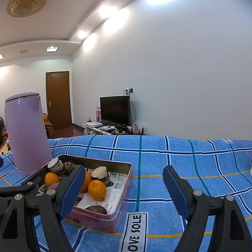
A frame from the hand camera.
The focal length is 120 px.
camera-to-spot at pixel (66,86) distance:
398 centimeters.
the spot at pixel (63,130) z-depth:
382 centimeters.
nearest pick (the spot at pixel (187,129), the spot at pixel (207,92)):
The spot at pixel (207,92).
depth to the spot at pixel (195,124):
121 centimeters.
